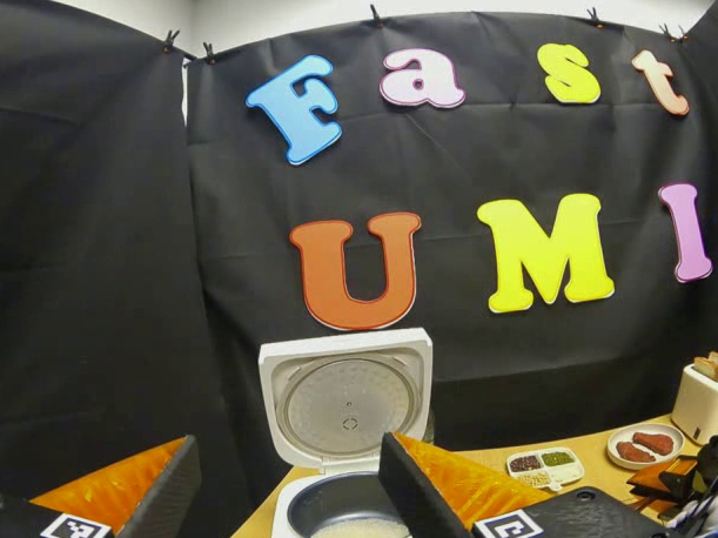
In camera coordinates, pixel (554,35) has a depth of 802 millimetres.
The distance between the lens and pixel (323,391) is 476 millimetres.
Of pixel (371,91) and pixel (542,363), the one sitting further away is pixel (371,91).
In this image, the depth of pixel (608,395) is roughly 757 millimetres.
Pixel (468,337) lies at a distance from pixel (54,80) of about 1123 millimetres.
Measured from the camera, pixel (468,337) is 809 millimetres away.
